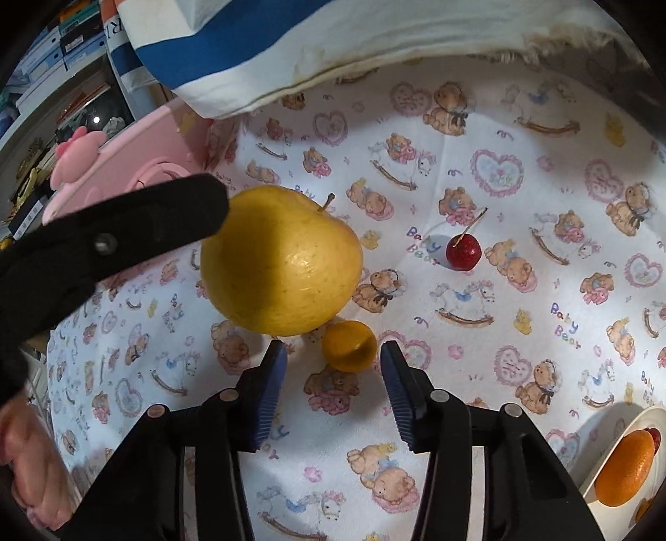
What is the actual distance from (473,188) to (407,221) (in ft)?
0.214

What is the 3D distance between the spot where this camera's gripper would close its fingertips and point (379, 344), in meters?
0.033

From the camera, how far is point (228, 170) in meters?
0.284

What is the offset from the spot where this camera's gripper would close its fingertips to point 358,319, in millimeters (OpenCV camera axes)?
(15, -12, 32)

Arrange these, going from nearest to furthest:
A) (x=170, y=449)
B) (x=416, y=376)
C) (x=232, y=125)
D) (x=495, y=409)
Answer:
(x=170, y=449) → (x=416, y=376) → (x=495, y=409) → (x=232, y=125)

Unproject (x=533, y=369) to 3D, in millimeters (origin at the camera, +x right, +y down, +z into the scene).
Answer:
(126, 56, 117)

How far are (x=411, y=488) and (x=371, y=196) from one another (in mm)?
215

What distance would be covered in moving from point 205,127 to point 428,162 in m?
0.288

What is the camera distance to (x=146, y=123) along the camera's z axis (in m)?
0.159

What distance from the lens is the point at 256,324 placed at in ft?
0.384

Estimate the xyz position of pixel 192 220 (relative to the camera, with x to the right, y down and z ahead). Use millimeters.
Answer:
(-38, -16, 60)

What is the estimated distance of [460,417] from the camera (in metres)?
0.062

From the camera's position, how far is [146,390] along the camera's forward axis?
0.148 metres

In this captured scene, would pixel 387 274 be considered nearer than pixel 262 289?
No

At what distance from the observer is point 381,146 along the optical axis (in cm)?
17.0

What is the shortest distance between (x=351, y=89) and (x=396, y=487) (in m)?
0.251

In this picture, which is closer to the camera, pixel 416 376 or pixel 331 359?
pixel 416 376

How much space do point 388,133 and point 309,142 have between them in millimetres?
78

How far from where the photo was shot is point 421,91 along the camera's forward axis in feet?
0.390

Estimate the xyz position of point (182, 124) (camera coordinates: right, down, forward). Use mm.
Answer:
(-172, -179, 214)

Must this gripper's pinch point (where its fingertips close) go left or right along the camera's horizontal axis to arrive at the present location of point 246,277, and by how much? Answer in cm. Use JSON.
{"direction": "left", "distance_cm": 3.8}

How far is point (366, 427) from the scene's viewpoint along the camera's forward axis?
12.2cm

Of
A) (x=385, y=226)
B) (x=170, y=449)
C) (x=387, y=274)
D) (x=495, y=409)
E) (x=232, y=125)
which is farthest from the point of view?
(x=232, y=125)

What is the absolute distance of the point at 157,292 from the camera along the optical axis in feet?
0.697

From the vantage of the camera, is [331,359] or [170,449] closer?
[170,449]

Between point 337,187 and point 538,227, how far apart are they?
0.174m

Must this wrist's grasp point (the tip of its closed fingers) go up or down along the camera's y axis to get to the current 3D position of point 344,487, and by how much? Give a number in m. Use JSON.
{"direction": "down", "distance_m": 0.073}
